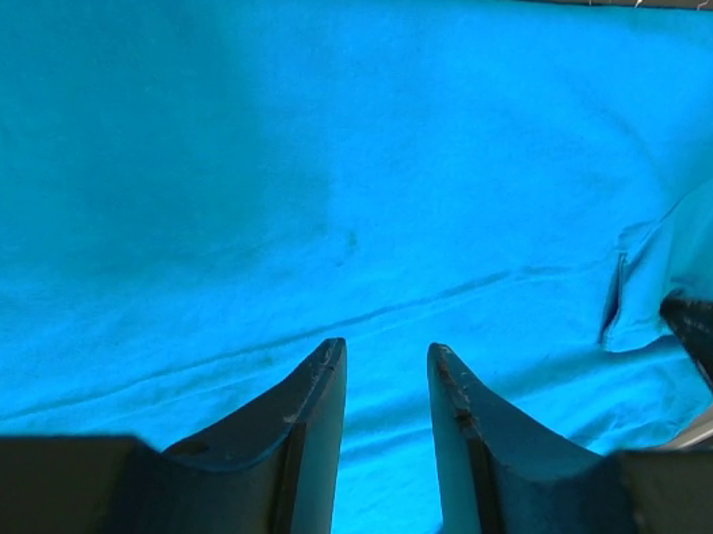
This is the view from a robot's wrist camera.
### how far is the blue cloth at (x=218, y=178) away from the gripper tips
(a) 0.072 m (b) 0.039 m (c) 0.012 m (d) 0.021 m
(a)

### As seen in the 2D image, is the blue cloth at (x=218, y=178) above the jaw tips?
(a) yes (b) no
(a)

